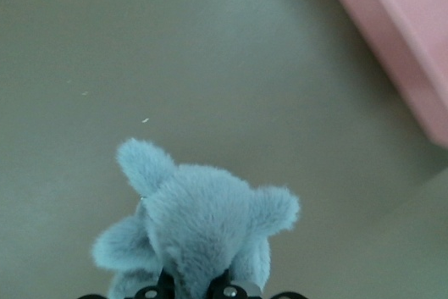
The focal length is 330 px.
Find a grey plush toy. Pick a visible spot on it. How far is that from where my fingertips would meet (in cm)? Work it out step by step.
Where the fingertips would meet: pixel (198, 266), depth ≈ 16.4 cm
Grey plush toy: pixel (199, 224), depth ≈ 13.6 cm
Ahead = object depth - fingertip depth = 13.6 - 16.4 = -2.8 cm
Right of the fingertips ≈ 0.2 cm
Down from the fingertips ≈ -2.8 cm
Straight-line distance = √(ahead² + right² + down²) = √((-2.8)² + 0.2² + (-2.8)²) = 4.0 cm
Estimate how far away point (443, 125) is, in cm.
36.5
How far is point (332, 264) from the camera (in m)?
0.467
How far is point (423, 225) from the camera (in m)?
0.454
